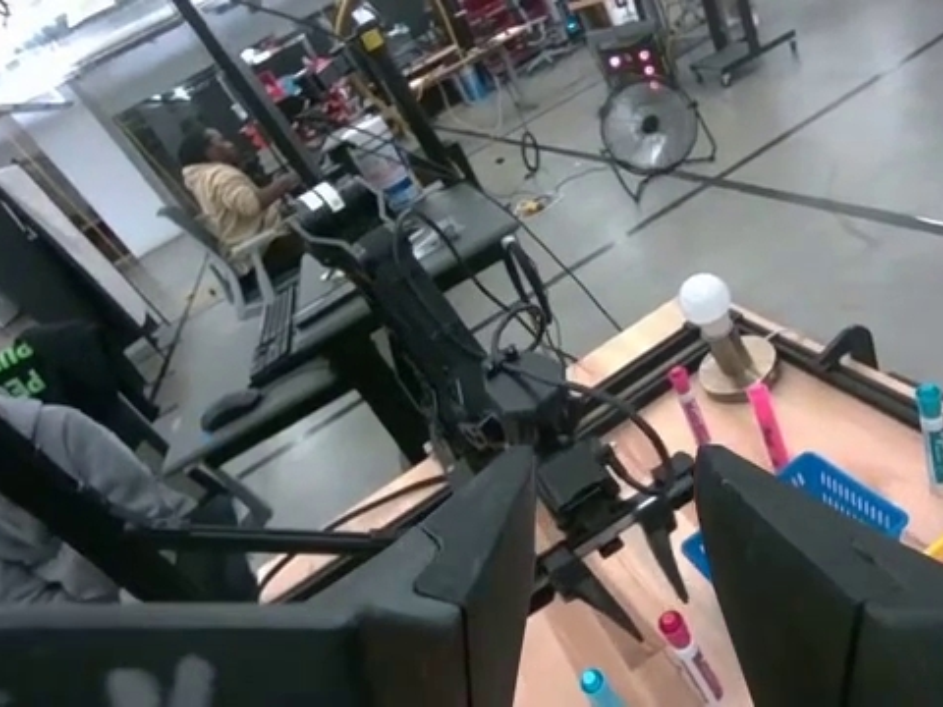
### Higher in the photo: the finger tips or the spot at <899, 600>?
the finger tips

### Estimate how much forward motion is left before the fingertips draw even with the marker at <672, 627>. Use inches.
around 9.8 inches

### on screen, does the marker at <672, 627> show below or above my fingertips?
below

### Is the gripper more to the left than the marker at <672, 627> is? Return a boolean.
true

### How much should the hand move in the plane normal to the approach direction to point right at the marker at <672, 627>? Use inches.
2.8 inches to the right, then 10.8 inches down

